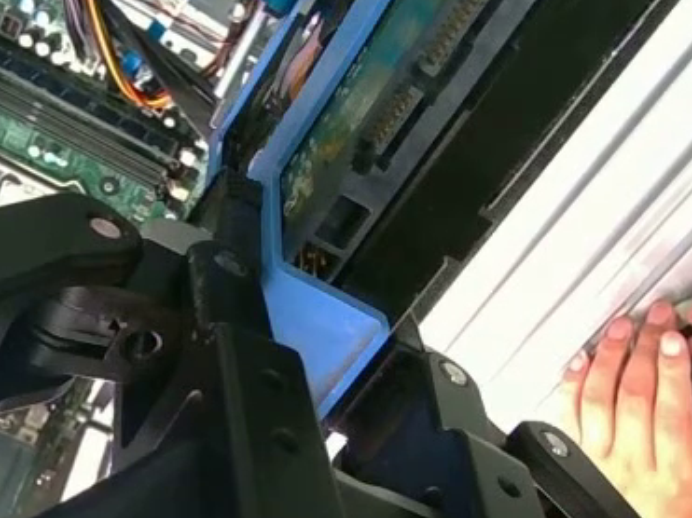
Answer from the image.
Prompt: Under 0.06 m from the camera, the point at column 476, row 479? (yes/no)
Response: No

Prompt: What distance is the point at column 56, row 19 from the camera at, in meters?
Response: 0.36

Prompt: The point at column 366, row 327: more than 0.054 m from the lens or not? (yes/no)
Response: Yes

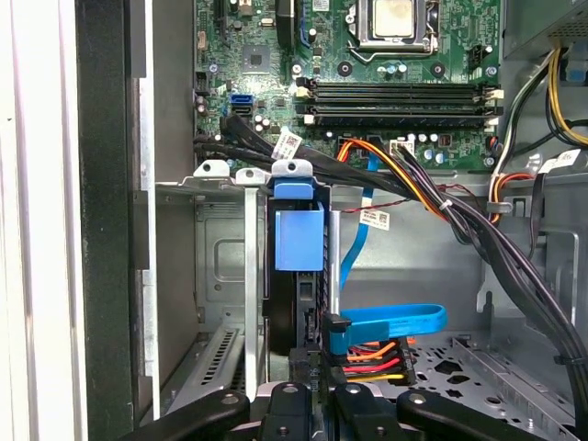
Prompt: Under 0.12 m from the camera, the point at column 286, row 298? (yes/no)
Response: No

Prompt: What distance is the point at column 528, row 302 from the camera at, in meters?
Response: 0.19

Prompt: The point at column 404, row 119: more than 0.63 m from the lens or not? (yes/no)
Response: No

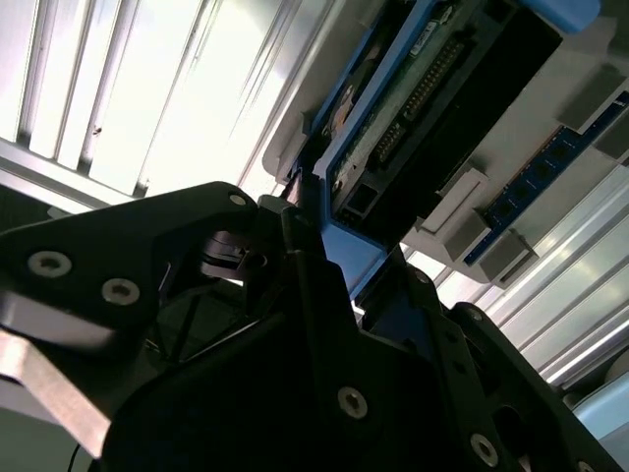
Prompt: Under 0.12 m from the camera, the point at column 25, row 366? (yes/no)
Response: Yes

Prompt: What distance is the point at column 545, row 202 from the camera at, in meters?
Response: 0.28

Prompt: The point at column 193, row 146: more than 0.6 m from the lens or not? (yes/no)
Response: No

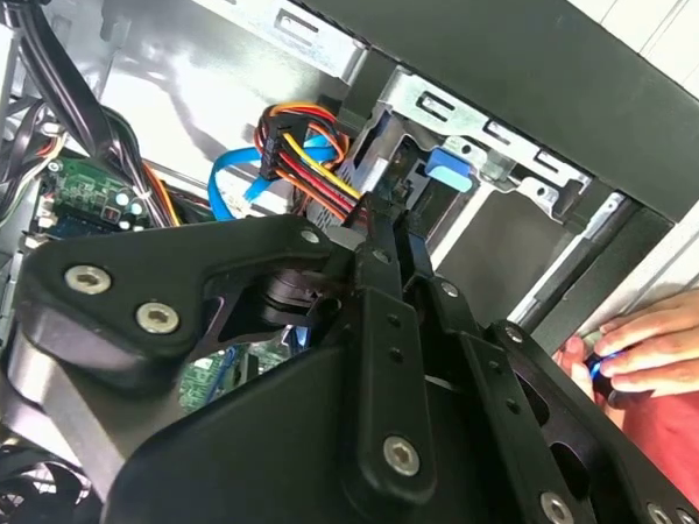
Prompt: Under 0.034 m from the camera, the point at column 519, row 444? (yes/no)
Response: No

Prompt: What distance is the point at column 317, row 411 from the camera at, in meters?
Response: 0.07

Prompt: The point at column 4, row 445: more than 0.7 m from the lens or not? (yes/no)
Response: No

